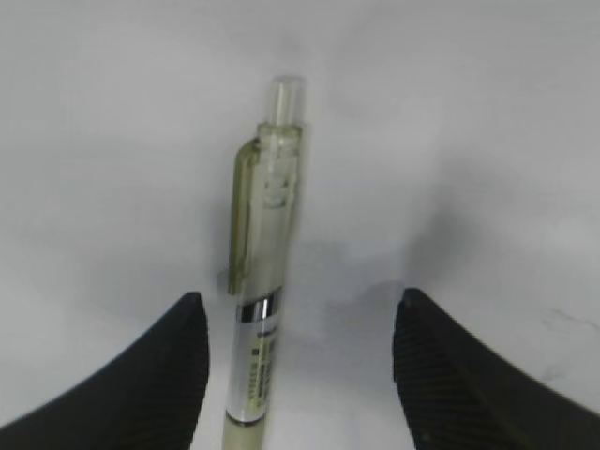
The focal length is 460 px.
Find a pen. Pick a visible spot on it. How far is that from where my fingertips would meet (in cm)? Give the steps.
Where the fingertips would meet: at (297, 303), depth ≈ 12.1 cm
Pen: at (263, 282), depth ≈ 12.0 cm
Ahead = object depth - fingertip depth = 12.0 - 12.1 = -0.1 cm
Right of the fingertips ≈ -0.9 cm
Down from the fingertips ≈ -0.6 cm
Distance = sqrt(ahead^2 + right^2 + down^2) = sqrt((-0.1)^2 + (-0.9)^2 + (-0.6)^2) = 1.1 cm
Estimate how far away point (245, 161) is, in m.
0.111
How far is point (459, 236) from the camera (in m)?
0.119
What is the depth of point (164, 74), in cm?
11.4
